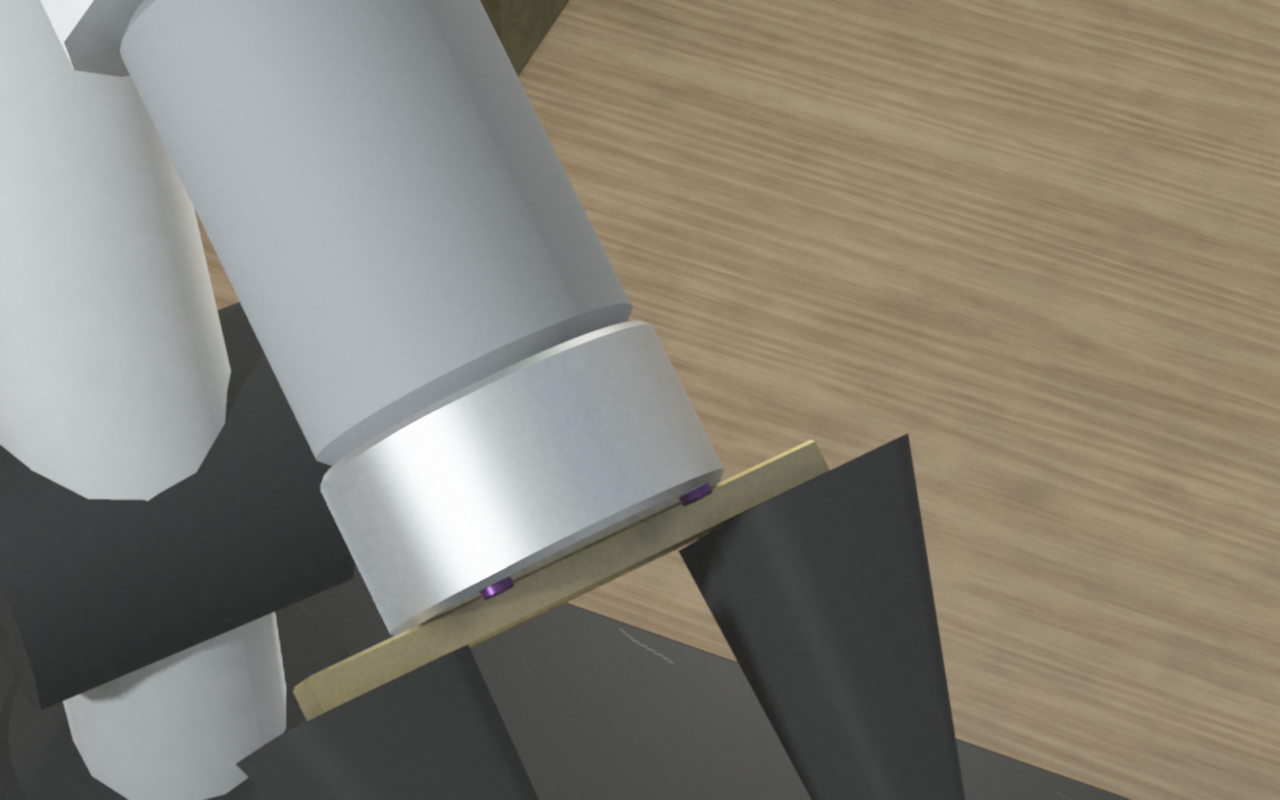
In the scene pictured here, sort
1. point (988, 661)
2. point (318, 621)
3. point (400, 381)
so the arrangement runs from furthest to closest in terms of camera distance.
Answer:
1. point (988, 661)
2. point (318, 621)
3. point (400, 381)

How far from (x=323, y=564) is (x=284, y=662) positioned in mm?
115

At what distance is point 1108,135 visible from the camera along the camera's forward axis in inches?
88.91

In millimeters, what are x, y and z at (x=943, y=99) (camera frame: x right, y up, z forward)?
(264, 261, 2284)

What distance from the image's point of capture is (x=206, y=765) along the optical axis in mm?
800

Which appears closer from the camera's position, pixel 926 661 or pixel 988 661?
pixel 926 661

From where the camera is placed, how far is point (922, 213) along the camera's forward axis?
86.30 inches

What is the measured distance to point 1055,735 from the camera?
185.3 cm

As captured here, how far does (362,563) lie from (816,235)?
1.808 metres

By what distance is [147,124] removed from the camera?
656 millimetres

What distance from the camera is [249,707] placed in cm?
79.5

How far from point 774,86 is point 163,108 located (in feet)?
6.331

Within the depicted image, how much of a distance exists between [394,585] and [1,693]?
21.25 inches

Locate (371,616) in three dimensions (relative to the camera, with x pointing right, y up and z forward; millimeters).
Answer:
(-92, -74, 903)

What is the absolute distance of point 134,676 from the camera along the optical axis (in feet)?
2.492

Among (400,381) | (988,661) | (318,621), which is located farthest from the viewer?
(988,661)

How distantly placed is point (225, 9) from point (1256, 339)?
5.964ft

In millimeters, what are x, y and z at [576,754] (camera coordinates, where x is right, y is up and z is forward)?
(-21, -117, 867)

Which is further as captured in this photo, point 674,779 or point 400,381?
point 674,779

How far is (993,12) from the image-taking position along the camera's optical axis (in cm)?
236.1

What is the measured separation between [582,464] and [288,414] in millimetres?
371

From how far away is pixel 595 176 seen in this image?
2214 mm
